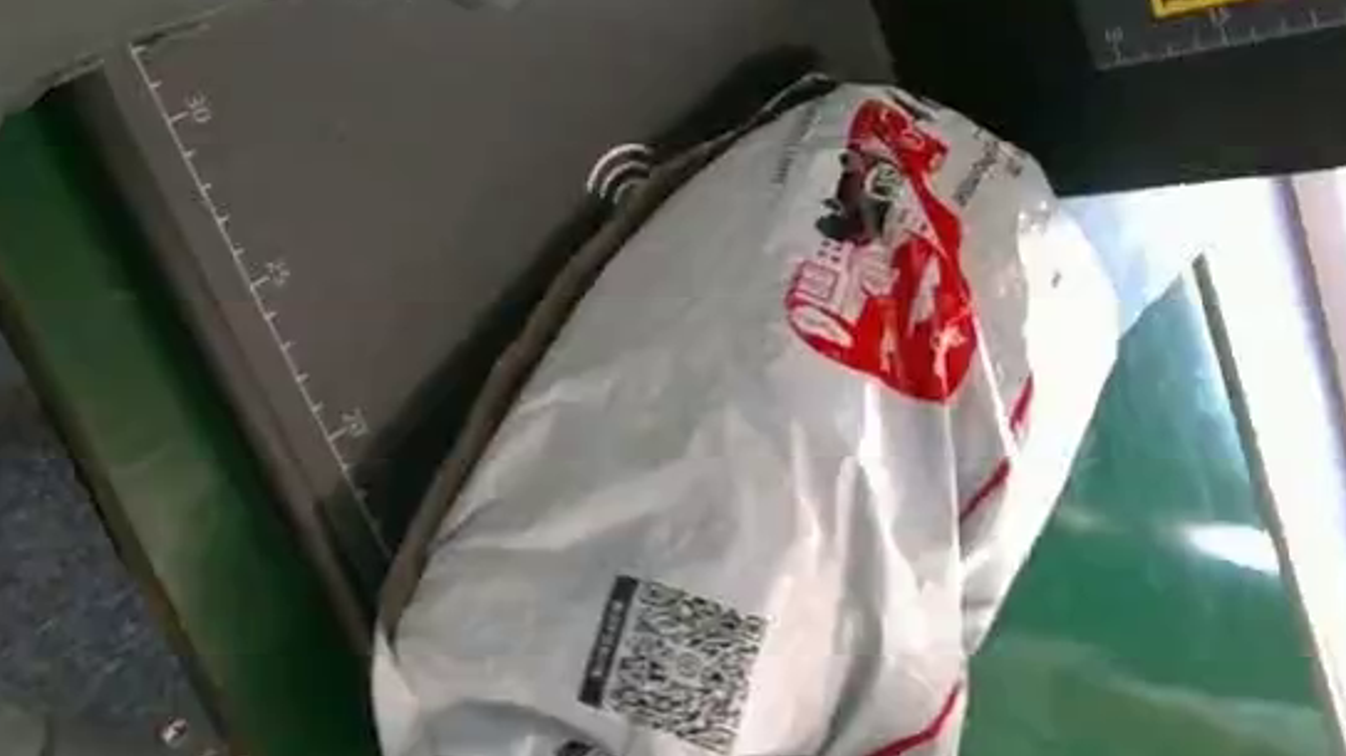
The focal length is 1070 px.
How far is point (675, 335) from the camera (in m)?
0.300
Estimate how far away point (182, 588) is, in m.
0.288
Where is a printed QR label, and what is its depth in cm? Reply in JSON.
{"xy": [668, 677], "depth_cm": 26.0}
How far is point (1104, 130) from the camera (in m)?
0.414
